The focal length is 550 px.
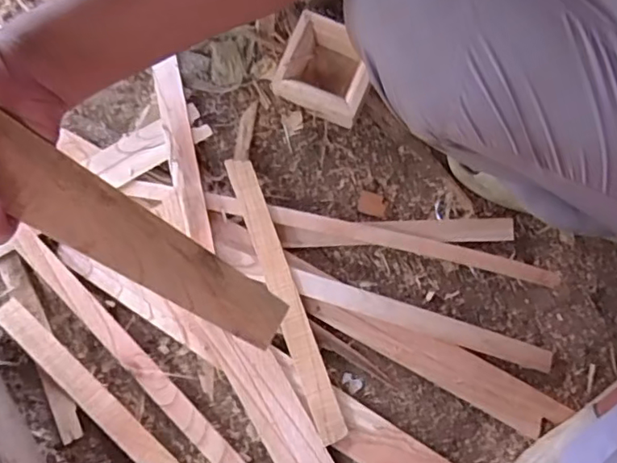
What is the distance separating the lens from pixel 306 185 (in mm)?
749

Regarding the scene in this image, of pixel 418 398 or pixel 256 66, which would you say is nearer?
pixel 418 398

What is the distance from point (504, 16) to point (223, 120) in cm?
46.5

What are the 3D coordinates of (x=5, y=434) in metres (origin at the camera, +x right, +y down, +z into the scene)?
(-0.323, 0.216, 0.609)

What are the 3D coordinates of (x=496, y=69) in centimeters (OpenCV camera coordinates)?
(13.2, -11.4, 38.4)

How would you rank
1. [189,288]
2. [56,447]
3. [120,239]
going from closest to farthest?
[120,239], [189,288], [56,447]

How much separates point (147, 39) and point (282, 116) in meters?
0.362

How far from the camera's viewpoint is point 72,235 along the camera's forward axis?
1.394 ft

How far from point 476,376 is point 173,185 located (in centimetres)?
45.6

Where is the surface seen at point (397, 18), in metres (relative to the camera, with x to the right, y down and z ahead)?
(0.061, -0.147, 0.380)

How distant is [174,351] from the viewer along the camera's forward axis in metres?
0.688

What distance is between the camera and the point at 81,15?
378 mm

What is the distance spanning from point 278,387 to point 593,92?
1.556ft

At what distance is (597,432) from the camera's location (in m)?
0.560

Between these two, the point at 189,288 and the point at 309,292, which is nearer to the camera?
the point at 189,288

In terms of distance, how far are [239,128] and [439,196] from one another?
28.7cm

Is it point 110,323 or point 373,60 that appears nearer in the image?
point 373,60

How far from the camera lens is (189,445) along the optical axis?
0.662 m

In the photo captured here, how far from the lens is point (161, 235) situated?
1.558 feet

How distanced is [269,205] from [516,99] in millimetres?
395

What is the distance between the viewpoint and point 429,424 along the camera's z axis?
0.669m

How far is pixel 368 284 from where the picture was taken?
719 mm

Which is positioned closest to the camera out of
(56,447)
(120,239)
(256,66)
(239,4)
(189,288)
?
(239,4)
